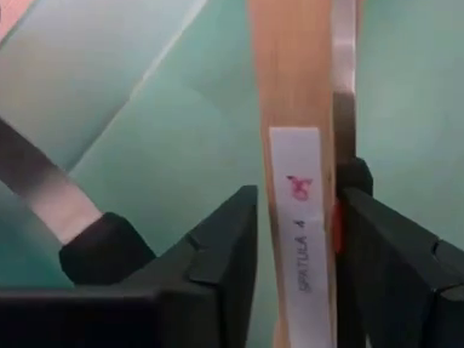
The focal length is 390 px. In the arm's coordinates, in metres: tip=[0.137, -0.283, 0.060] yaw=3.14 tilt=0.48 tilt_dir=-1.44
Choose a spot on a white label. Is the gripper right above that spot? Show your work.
White label: at (296, 142)
Spot straight below the gripper: (298, 203)
Offset right in the picture ≈ 0.000 m
Offset up in the picture ≈ 0.014 m
Picture right, in the arm's axes = (cos(yaw), sin(yaw)) = (cos(3.14), sin(3.14)) = (-1.000, 0.002)
Picture up, in the arm's axes = (-sin(yaw), cos(yaw)) = (-0.002, -1.000)
Move = offset right × picture right + offset up × picture up = 0.000 × (-1.000, 0.002) + 0.014 × (-0.002, -1.000) = (0.000, -0.014) m
Target = tip + move = (0.137, -0.283) + (0.000, -0.014) = (0.137, -0.297) m
Length of the move = √(0.000² + (-0.014)²) = 0.014 m
Lined up (within 0.02 m)? 0.014 < 0.02, so yes
